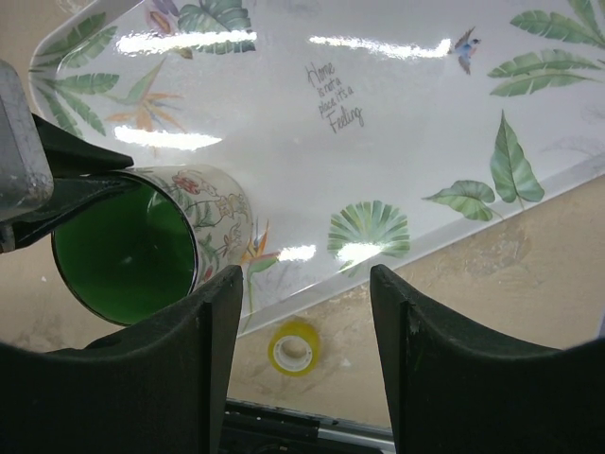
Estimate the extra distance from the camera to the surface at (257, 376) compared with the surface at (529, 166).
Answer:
Close to 7.5 centimetres.
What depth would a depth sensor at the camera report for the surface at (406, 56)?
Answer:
The depth is 28.8 centimetres.
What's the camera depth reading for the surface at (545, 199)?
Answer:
28.6 centimetres from the camera.
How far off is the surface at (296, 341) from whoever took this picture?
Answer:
It's about 35.2 centimetres away.
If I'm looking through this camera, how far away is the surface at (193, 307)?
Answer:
Somewhere near 9.8 centimetres.
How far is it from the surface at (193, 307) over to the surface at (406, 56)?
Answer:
They're about 26.9 centimetres apart.
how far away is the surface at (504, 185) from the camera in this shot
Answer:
Around 29.9 centimetres.
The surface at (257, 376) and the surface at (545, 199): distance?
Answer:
It comes to 30.2 centimetres.
